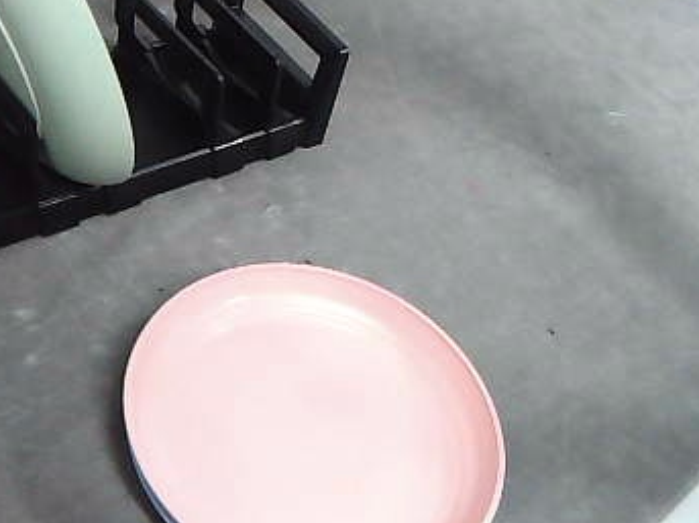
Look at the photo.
- Pixel (345, 308) to the pink plate at (316, 426), how far, in millimeters?
- ~81 mm.
- Where in the image do you see a green plate, and how far from the camera (in millimeters)?
- (7, 7), 426 mm
- Work out how far pixel (545, 340) is from the camera's viewpoint. In millimeters, please.
- ~595 mm.
